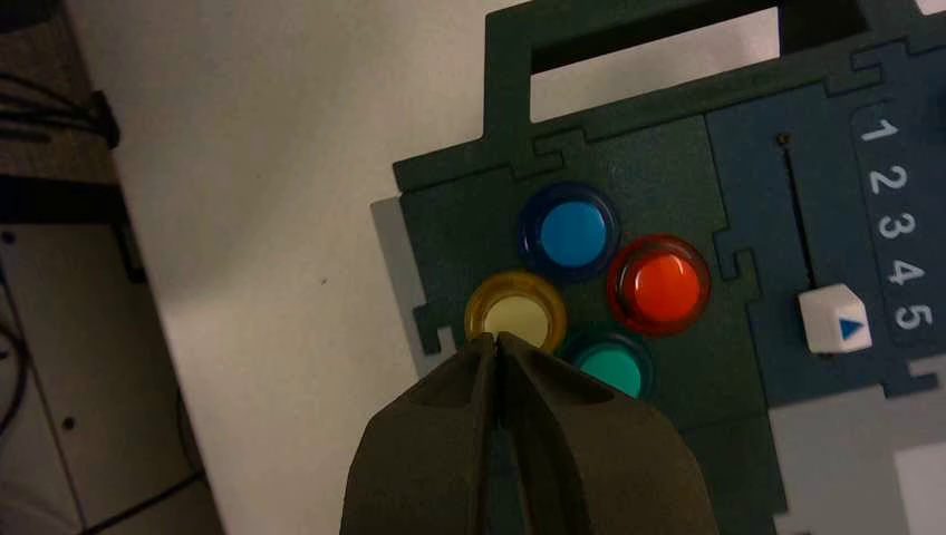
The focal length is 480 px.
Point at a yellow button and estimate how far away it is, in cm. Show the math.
Location: (514, 311)
Opposite edges: (469, 299), (567, 318)
Span in the image = √((567 - 469)² + (318 - 299)²) = 100 px
Actual span ≈ 3.2 cm
Distance = focal length × actual span / span in the image = 480 × 3.2 / 100 = 15.4 cm
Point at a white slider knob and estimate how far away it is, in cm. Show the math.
Location: (835, 321)
Opposite edges: (827, 285), (841, 352)
Span in the image = √((841 - 827)² + (352 - 285)²) = 68 px
Actual span ≈ 2.0 cm
Distance = focal length × actual span / span in the image = 480 × 2.0 / 68 = 14.1 cm
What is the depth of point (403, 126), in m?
0.236
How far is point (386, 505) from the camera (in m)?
0.069
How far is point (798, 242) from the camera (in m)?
0.148
